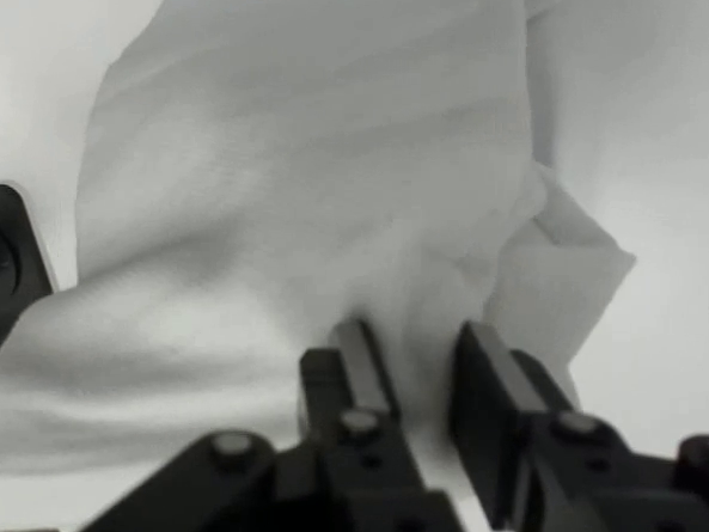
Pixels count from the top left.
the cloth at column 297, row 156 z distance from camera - 20.8cm.
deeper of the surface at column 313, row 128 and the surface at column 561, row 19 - The surface at column 561, row 19.
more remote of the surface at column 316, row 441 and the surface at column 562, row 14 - The surface at column 562, row 14.
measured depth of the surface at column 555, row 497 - 11.7cm.
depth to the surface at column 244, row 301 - 18.3cm.
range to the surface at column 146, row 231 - 22.5cm.
